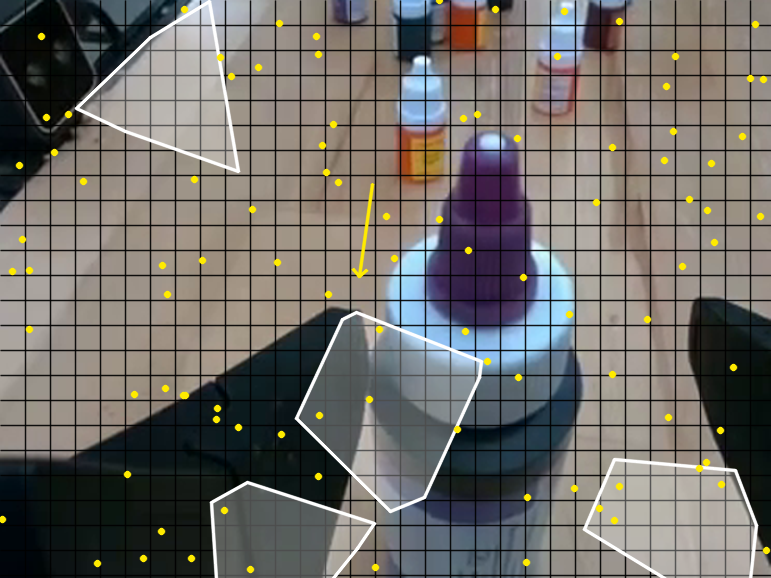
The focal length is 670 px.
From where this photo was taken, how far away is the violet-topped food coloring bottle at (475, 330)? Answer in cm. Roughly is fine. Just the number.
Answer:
9
